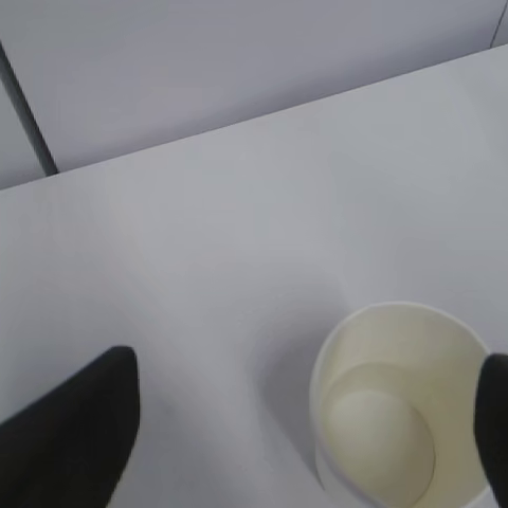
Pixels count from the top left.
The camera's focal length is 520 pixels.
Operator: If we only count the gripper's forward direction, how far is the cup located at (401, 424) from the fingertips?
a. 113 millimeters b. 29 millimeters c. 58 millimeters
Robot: a.
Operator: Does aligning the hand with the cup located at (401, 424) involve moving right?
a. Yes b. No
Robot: a.
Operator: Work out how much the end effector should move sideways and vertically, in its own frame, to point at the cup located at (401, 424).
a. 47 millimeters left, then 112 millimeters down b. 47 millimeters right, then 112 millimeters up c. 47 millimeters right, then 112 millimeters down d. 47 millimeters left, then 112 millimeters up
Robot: c.
